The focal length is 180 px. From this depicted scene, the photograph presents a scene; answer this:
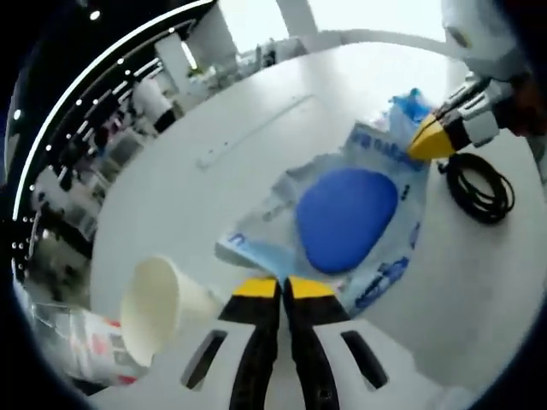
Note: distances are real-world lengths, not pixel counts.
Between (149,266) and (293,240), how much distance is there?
11.3 cm

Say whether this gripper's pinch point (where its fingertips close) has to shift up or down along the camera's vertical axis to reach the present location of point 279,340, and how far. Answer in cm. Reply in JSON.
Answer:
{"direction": "down", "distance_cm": 5.8}

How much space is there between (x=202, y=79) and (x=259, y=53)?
1194 mm

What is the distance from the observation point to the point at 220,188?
0.249 metres

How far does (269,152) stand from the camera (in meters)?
0.263

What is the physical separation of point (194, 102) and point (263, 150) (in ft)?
9.098

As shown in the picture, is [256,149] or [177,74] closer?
[256,149]

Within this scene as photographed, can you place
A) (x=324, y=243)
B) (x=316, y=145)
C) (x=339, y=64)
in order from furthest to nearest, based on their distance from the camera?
(x=339, y=64) > (x=316, y=145) > (x=324, y=243)

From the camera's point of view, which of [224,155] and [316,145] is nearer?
[316,145]

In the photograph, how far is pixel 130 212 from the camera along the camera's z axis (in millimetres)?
320

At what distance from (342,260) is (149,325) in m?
0.140

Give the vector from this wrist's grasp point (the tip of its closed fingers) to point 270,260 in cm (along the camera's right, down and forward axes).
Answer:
(-0.5, -0.7, 0.6)

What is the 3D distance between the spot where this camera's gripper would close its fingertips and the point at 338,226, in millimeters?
61

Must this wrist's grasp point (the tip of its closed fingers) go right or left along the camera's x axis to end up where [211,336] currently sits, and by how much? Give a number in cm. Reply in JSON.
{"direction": "left", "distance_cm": 2.5}

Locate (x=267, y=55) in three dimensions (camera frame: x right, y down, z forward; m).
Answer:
(-0.175, -1.818, 1.697)

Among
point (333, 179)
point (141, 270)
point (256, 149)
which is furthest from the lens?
point (256, 149)

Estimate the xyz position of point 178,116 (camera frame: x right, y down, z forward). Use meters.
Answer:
(-1.577, -1.310, 2.231)

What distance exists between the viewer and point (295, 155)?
242 mm

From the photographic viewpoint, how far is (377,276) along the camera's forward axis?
115mm

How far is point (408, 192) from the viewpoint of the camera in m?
0.146

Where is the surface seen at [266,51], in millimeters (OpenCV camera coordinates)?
(-189, -1890, 1695)

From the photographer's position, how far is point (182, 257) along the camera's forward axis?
0.193 m

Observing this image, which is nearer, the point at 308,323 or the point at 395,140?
the point at 308,323

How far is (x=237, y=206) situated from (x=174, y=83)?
5.185 meters

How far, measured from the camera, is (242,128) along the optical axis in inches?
13.76

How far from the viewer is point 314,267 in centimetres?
13.4
